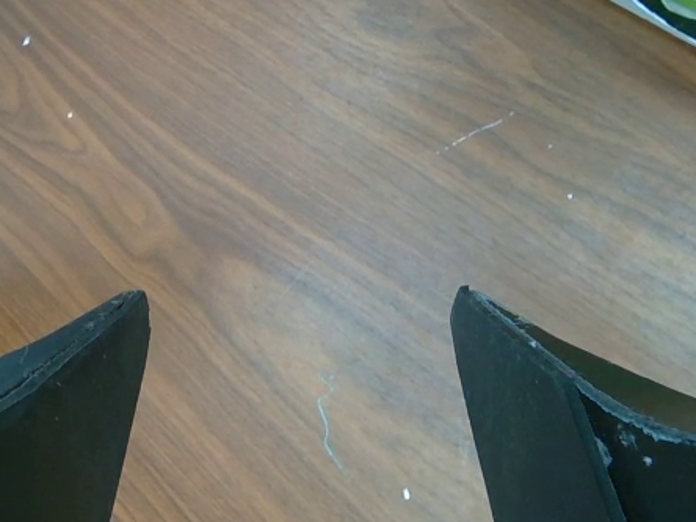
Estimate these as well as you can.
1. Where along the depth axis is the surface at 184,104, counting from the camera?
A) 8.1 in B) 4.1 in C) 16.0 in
C) 16.0 in
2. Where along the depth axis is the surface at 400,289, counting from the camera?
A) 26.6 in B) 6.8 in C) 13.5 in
C) 13.5 in
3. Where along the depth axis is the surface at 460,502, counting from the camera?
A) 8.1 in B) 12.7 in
B) 12.7 in
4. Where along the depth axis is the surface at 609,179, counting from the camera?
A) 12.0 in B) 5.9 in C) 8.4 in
A) 12.0 in
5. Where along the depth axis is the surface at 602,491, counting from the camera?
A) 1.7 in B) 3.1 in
B) 3.1 in
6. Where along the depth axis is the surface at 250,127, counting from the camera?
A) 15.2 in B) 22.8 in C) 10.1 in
A) 15.2 in
